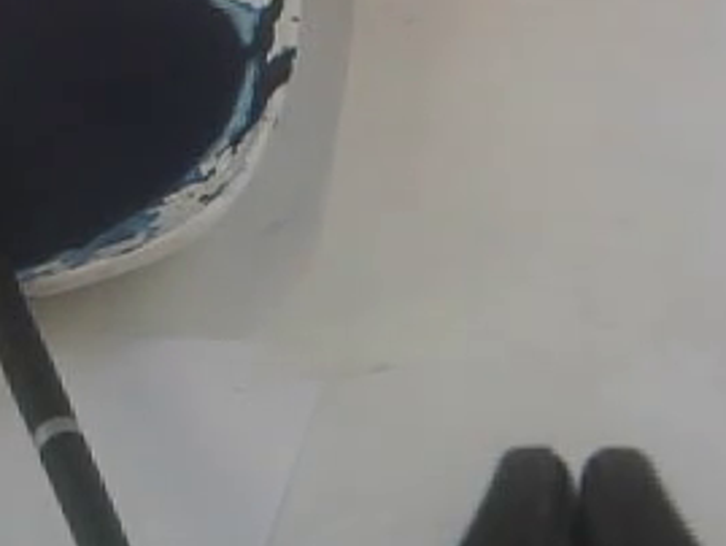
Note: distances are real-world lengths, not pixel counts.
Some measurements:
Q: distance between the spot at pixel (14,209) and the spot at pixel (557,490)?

33.4cm.

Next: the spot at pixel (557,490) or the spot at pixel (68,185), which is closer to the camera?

The spot at pixel (557,490).

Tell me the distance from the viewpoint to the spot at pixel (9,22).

51.0cm.

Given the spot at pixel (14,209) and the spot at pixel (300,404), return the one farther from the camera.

The spot at pixel (14,209).

